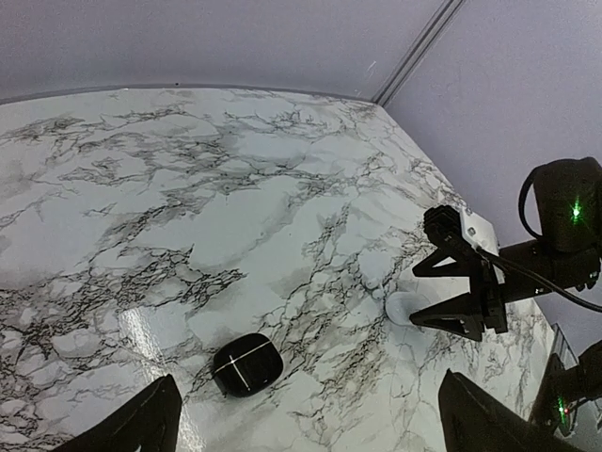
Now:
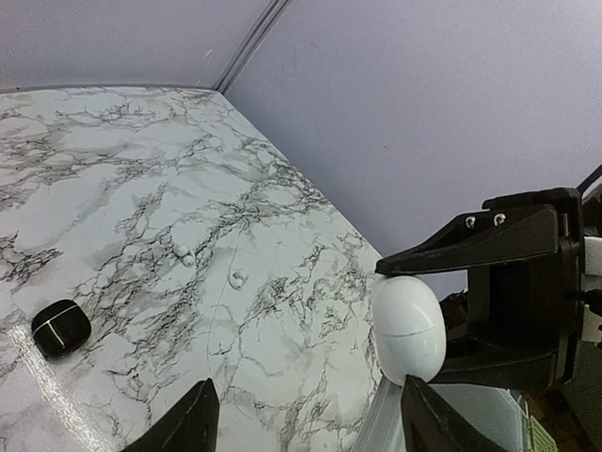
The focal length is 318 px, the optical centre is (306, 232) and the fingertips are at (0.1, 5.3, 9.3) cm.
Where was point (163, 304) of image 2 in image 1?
[352, 341]
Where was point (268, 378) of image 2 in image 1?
[438, 423]
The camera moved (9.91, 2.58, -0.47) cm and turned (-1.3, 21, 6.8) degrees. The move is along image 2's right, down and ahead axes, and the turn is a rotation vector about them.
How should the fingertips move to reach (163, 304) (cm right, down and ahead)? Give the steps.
Match in image 1: (352, 341)
Lens distortion: too large to triangulate
Depth by eye ~ 31.0 cm
Right of the camera ~ -15.3 cm
Down from the camera ~ 7.7 cm
From the fingertips = (right, down, depth) - fingertips = (-15.3, 7.7, 31.0) - (0.1, 5.3, 9.3) = (-15.4, 2.4, 21.7) cm
Would the fingertips close on that exact spot? no
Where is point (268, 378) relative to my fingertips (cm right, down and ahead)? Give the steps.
Match in image 1: (438, 423)
Lens distortion: too large to triangulate
Depth by eye ~ 33.1 cm
Right of the camera ~ -4.3 cm
Down from the camera ~ 16.4 cm
From the fingertips = (right, down, depth) - fingertips = (-4.3, 16.4, 33.1) - (0.1, 5.3, 9.3) = (-4.4, 11.1, 23.8) cm
Would the fingertips close on that exact spot? no
